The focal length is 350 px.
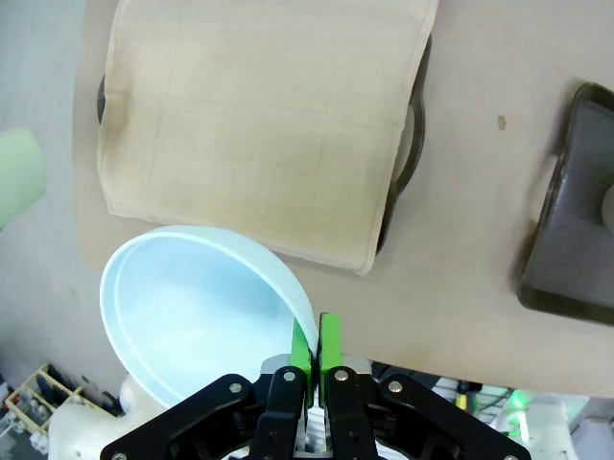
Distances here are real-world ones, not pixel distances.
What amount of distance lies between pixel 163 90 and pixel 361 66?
0.835 ft

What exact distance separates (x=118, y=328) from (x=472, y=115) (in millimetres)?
366

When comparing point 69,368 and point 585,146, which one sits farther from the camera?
point 69,368

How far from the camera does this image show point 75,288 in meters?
1.725

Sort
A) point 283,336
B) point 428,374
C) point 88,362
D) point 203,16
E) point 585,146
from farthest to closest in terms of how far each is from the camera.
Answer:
point 88,362 > point 428,374 > point 203,16 > point 585,146 > point 283,336

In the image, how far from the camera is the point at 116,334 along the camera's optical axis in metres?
0.170

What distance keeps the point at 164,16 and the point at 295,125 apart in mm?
238

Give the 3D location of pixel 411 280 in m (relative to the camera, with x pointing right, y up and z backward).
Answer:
(0.137, -0.049, -0.411)

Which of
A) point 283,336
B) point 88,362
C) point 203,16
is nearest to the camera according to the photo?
point 283,336

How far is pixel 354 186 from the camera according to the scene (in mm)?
388

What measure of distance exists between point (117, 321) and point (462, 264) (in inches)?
14.29

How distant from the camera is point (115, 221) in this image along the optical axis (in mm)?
528

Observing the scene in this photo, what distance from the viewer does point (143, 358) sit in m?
0.180

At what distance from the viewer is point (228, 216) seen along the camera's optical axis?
1.476ft

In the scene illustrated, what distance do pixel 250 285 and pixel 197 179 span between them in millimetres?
317

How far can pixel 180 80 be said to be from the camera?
1.310ft

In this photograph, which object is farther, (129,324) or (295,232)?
(295,232)

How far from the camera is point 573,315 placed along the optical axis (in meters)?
0.347

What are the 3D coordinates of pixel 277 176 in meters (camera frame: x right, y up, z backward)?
(-0.026, 0.077, -0.414)

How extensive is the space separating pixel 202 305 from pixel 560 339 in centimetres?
46.4

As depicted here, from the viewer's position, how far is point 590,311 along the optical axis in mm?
339

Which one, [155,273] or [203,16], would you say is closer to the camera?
[155,273]

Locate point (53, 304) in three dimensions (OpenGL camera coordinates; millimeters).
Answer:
(-1621, -420, -1882)
